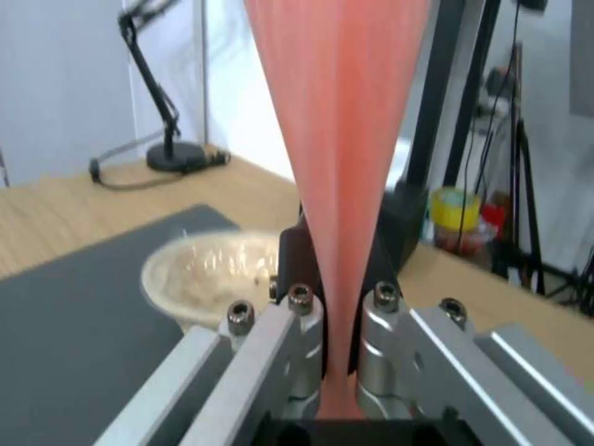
Operator: what depth is the spot at pixel (202, 160) at
Reply in plain English.
Robot: About 77.6 cm.
Operator: Looking at this photo, what's the depth of the spot at pixel (51, 415)? Reply in plain English.
Robot: Estimated at 29.6 cm.
Operator: Tell me which of the spot at pixel (576, 322) and the spot at pixel (549, 184) is more distant from the lens. Reply in plain English.
Robot: The spot at pixel (549, 184), it's more distant.
Operator: In three-dimensional space, how far apart are the spot at pixel (576, 322) and the spot at pixel (51, 415)? Reply in plain English.
Robot: They're about 72.4 cm apart.
Operator: I want to know how far the spot at pixel (549, 184) is from the spot at pixel (202, 160). Reply in plain English.
Robot: The distance is about 259.2 cm.
Operator: What's the camera's distance to the spot at pixel (108, 108)? Reply in plain English.
Robot: 106.0 cm, roughly.
Operator: Work out how far the spot at pixel (520, 297) is from the spot at pixel (108, 108). Reply in plain English.
Robot: They're about 125.3 cm apart.
Operator: depth of the spot at pixel (398, 209)
Reply in plain English.
Robot: Looks like 49.0 cm.
